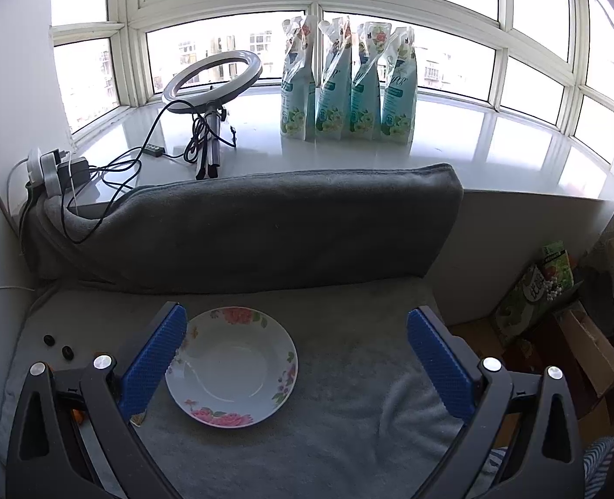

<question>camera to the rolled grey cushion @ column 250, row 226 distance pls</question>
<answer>~33.6 cm</answer>
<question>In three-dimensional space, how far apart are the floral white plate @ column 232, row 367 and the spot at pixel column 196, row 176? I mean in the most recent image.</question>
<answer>~26.1 cm</answer>
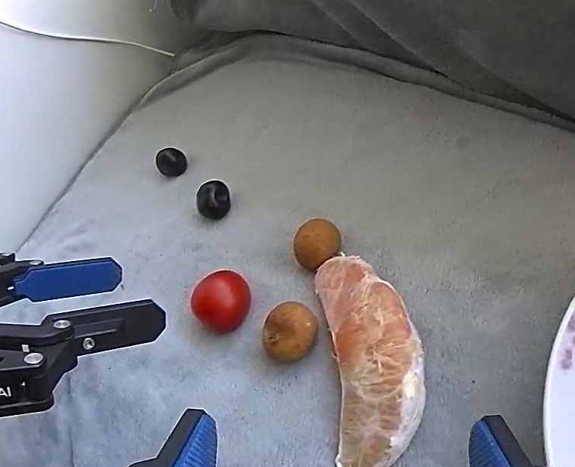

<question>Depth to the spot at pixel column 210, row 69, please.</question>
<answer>~41.9 cm</answer>
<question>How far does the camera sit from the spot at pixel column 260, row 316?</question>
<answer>~25.0 cm</answer>
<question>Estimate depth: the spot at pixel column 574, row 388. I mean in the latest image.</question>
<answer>~14.6 cm</answer>
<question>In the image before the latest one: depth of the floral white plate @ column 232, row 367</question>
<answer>~32.8 cm</answer>
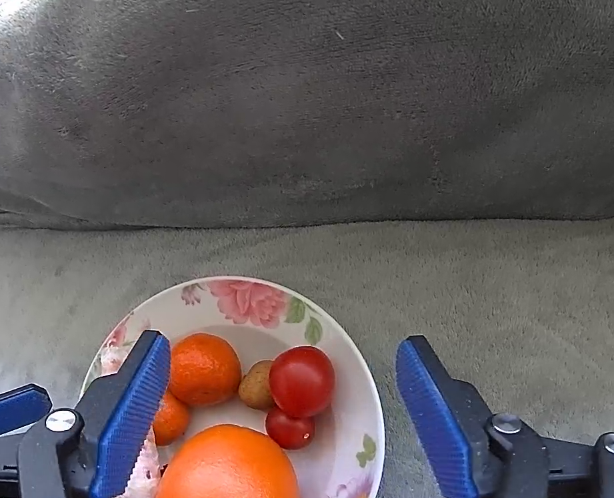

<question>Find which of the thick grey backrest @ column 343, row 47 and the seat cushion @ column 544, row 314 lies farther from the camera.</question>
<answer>the seat cushion</answer>
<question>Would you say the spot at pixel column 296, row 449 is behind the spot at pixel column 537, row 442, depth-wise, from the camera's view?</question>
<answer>yes</answer>
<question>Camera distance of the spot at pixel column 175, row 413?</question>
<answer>~20.0 cm</answer>
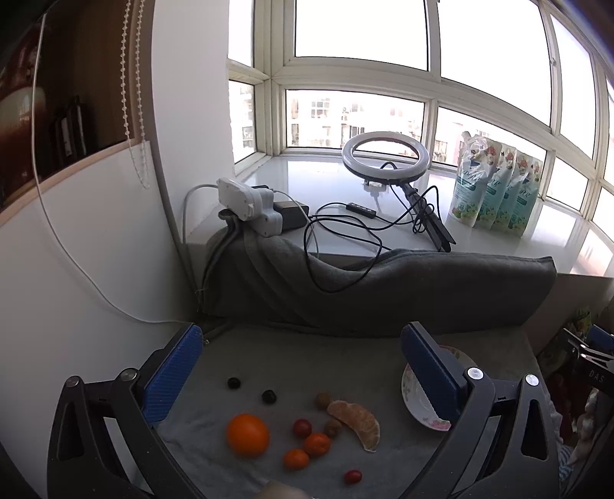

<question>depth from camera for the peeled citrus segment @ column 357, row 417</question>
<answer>~28.8 cm</answer>
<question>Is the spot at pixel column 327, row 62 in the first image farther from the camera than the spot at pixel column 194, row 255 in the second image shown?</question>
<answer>yes</answer>
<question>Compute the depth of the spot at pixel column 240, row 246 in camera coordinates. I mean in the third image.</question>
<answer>~26.4 cm</answer>
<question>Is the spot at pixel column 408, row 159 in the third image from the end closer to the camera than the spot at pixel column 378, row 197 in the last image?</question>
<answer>yes</answer>
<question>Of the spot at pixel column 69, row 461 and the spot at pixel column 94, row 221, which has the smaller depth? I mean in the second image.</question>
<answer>the spot at pixel column 69, row 461</answer>
